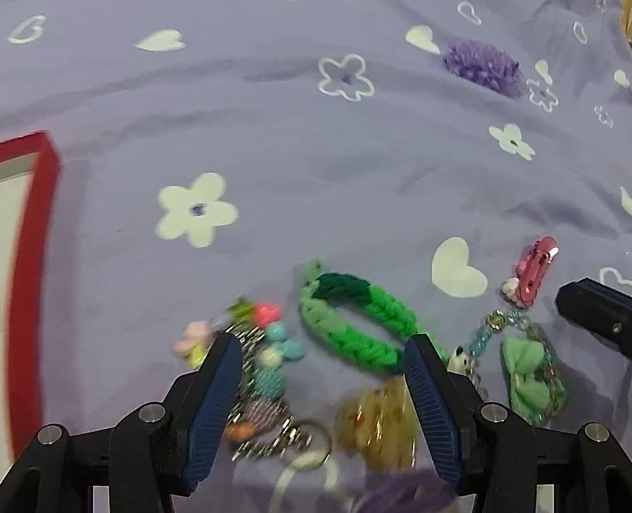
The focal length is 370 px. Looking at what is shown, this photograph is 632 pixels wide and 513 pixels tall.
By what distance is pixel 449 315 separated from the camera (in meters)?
0.184

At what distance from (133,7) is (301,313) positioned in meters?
0.285

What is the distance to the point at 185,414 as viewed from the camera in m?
0.077

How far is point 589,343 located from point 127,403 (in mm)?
258

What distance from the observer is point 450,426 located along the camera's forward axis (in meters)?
0.074

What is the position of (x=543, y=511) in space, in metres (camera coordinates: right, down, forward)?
(0.116, 0.133, 0.128)

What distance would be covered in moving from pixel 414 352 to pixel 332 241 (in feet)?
0.307

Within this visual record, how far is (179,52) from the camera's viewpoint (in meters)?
0.224

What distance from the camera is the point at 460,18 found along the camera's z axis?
348 mm

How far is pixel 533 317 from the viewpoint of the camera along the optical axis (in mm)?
191

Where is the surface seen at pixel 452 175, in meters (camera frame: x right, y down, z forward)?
(0.089, -0.053, 0.227)

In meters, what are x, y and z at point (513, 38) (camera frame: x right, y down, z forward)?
(0.271, -0.299, 0.388)

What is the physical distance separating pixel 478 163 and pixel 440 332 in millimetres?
130

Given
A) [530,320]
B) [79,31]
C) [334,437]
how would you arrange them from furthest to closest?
[79,31] > [530,320] > [334,437]

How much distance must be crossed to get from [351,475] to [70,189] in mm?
208

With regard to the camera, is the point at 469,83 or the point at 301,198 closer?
the point at 301,198

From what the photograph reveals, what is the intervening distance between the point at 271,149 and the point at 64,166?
0.130 m

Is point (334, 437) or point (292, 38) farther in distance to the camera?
point (292, 38)

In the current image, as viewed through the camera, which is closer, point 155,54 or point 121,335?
point 121,335

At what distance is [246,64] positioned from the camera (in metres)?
0.230

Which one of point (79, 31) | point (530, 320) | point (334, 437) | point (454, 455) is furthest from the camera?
point (79, 31)

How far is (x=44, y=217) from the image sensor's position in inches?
6.23

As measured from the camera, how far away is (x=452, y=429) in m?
0.072
